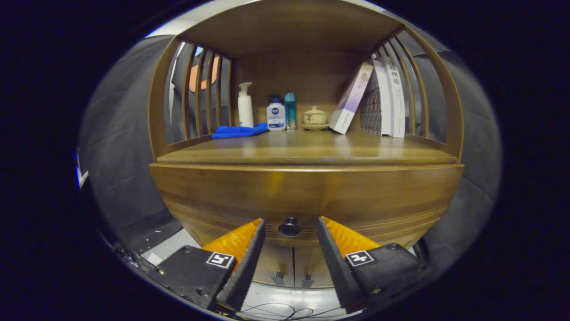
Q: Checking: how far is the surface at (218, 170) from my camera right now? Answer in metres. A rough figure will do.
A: around 0.15 m
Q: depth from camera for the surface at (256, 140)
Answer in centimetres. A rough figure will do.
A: around 28 cm
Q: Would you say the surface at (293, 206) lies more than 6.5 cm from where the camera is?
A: yes
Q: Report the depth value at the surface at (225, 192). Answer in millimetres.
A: around 156 mm
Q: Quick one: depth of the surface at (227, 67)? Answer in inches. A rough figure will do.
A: around 16 in
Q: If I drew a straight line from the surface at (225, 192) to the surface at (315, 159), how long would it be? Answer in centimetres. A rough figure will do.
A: around 11 cm
